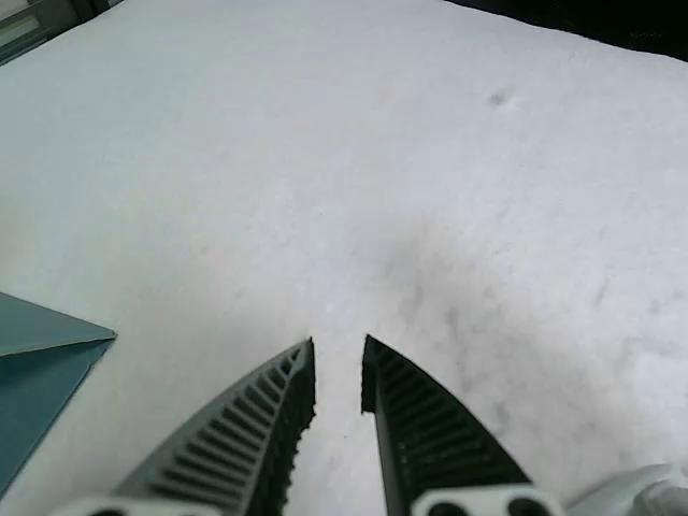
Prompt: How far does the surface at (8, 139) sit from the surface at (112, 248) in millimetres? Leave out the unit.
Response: 139

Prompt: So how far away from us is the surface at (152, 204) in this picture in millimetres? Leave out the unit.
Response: 296

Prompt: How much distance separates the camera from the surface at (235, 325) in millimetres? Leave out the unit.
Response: 246

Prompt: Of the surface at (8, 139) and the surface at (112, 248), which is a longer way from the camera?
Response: surface at (8, 139)

